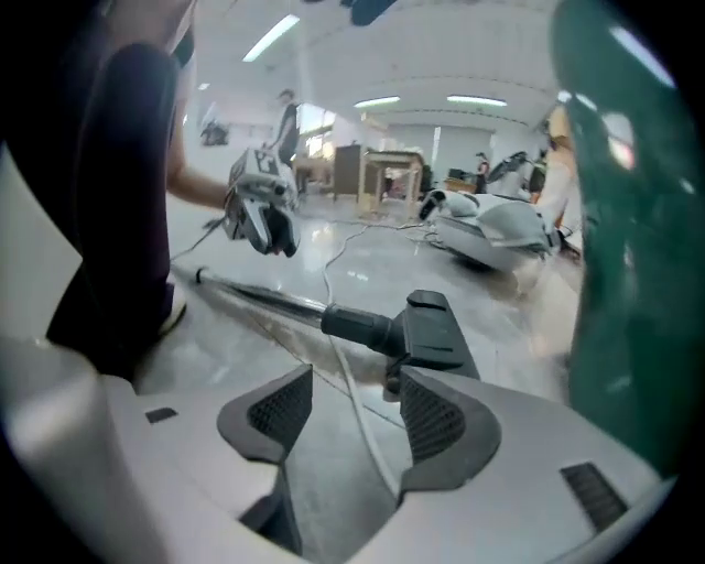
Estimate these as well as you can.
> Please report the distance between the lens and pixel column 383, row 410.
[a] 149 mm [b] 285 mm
a
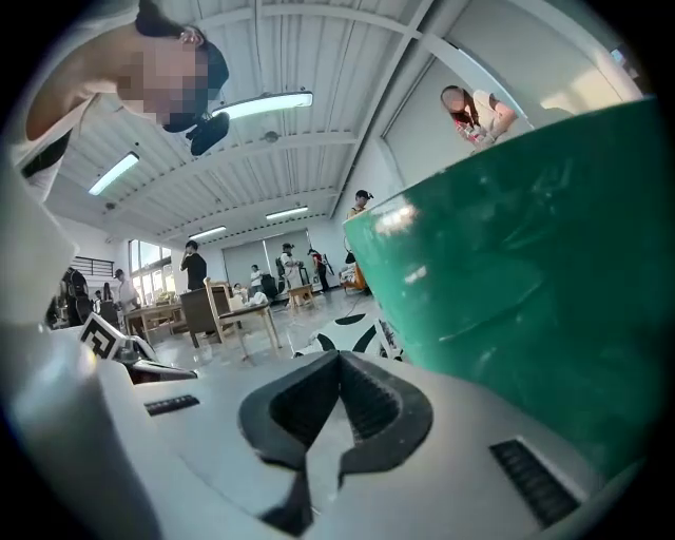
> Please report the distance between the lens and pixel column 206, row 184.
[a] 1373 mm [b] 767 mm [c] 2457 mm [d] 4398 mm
c
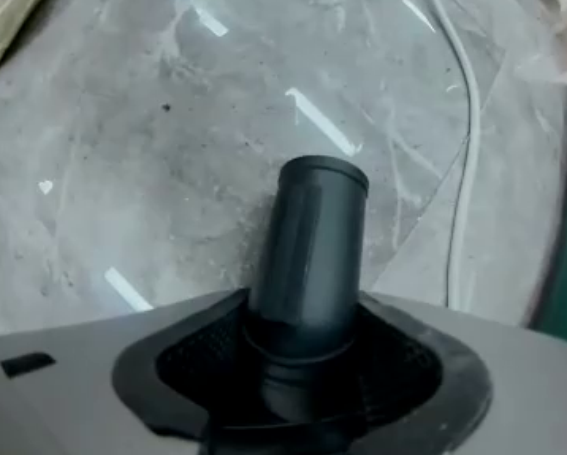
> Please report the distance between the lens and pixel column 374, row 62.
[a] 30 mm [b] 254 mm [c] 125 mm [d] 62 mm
c
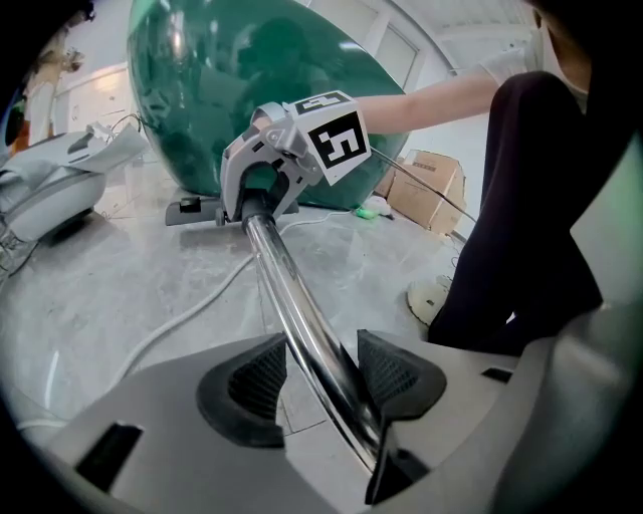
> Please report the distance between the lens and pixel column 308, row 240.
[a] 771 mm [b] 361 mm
b
